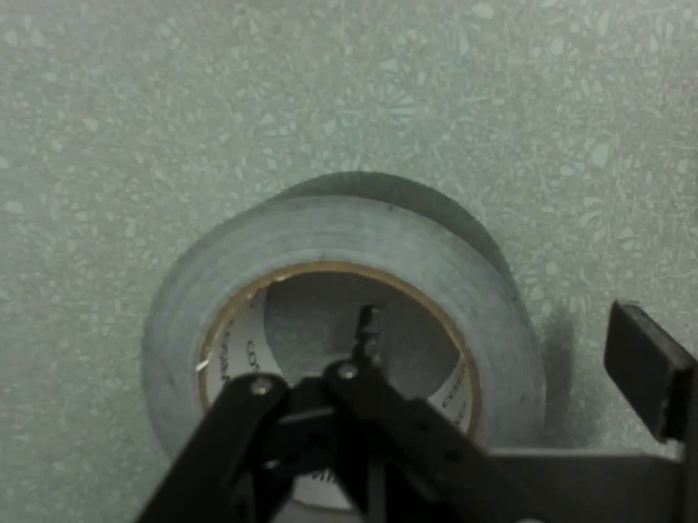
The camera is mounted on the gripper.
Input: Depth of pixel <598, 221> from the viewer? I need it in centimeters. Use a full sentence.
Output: Seen from the camera, pixel <598, 221> lies at a depth of 17.5 centimeters.
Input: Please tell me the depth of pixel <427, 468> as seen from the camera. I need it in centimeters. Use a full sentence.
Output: The depth of pixel <427, 468> is 8.3 centimeters.
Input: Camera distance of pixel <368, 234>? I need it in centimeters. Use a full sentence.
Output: The distance from the camera to pixel <368, 234> is 13.6 centimeters.
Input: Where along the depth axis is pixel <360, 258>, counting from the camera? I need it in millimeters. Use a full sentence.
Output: Relative to the camera, pixel <360, 258> sits at a depth of 137 millimeters.
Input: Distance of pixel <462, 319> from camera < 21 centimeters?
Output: yes
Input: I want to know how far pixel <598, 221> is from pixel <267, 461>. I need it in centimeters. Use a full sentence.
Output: The distance of pixel <598, 221> from pixel <267, 461> is about 13.2 centimeters.
